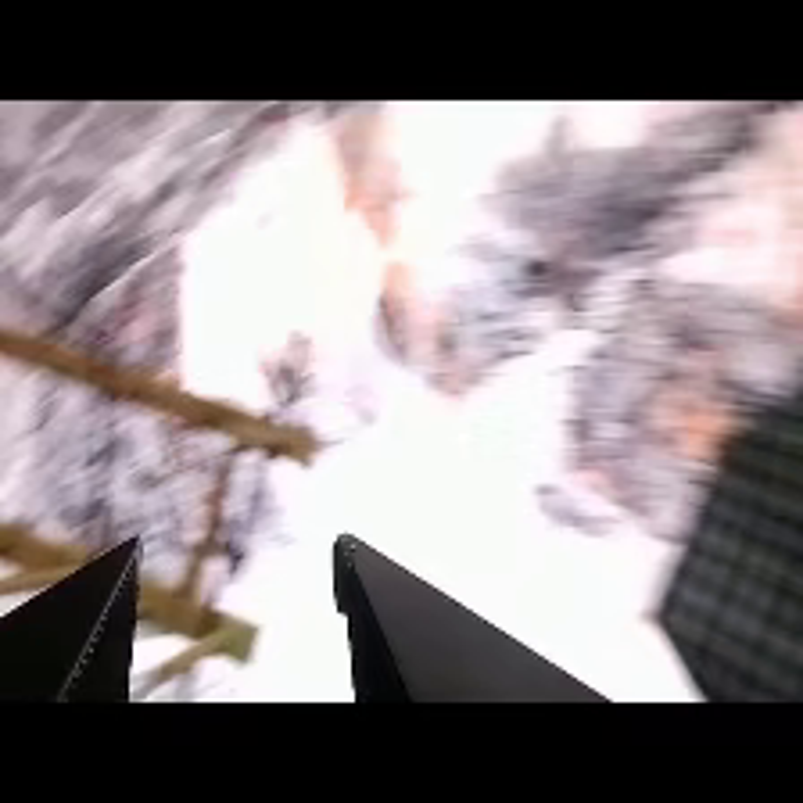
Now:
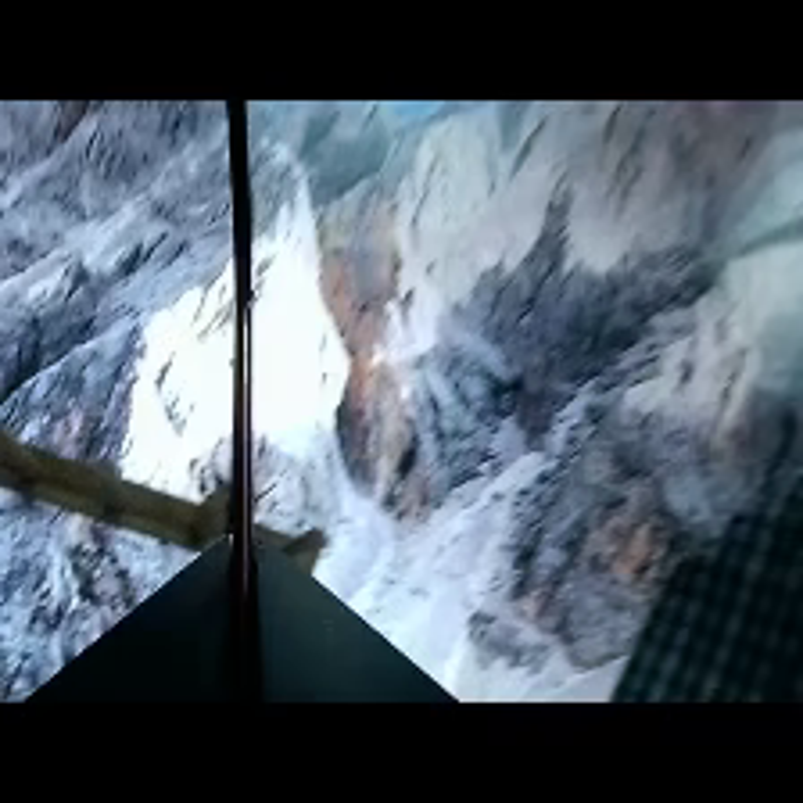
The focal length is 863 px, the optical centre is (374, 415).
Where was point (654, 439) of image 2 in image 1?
[706, 309]
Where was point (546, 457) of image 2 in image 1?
[593, 335]
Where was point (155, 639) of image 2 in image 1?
on the gripper
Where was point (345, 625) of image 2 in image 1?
on the gripper
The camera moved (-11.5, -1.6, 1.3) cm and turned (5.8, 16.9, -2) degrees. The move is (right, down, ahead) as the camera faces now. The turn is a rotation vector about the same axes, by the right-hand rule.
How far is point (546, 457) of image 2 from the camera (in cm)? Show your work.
Match in image 1: (593, 335)
Lens distortion: small
With the camera's turn undone = (593, 335) rotated by (-5.8, -16.9, 2) degrees = (334, 427)
Parallax in x = 334 - 546 = -212 px
Pixels from centre = 334 - 374 = -40 px
Depth = (focal length · move right - pixels from centre · move ahead) / parallax = (863 · (-11.5) - (-40) · 1.3) / (-212) = (-9924.5 - (-52)) / (-212) = -9872.5 / (-212) = 46.6 cm
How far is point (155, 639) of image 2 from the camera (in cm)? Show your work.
Match in image 1: it moves with the camera, so can't triangulate
Estimated depth ≈ 11.4 cm
